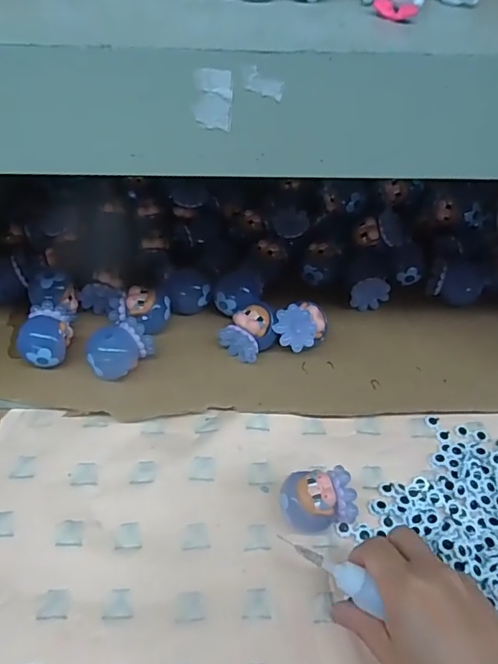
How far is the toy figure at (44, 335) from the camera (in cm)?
42.0
